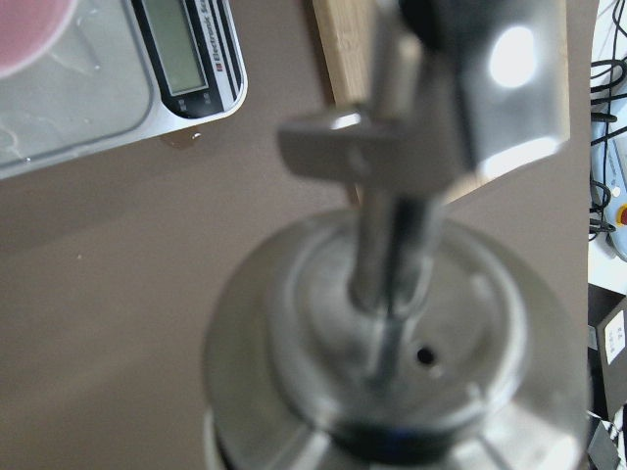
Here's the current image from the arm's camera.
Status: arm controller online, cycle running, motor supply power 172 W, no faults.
Query: Estimate depth: the surface at <315, 64>.
Result: 30.1 cm.
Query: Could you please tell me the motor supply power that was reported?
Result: 172 W
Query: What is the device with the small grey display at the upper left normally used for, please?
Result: Weighing things
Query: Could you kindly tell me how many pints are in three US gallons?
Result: There are 24 US pints in three US gallons.
Query: How much distance separates the camera from the surface at <400, 148>?
Result: 8.9 cm.
Query: Depth estimate for the spot located at <392, 324>, please.
Result: 12.5 cm.
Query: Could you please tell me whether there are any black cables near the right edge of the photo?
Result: Yes, there are black cables near the right edge.
Query: Please report the distance between the lens and the surface at <310, 268>.
Result: 13.6 cm.
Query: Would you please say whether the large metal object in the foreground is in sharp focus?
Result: No, the large metal object in the foreground is blurred.
